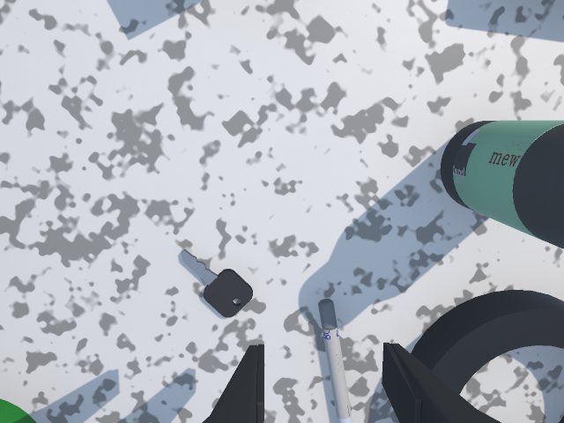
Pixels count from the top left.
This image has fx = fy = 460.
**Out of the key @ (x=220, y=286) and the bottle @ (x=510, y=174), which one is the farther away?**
The key is the more distant one.

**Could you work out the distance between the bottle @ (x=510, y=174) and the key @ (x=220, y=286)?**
13.4 cm or so.

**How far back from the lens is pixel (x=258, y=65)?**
I'd say 20.6 cm.

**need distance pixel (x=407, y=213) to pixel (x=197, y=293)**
Close to 10.9 cm.

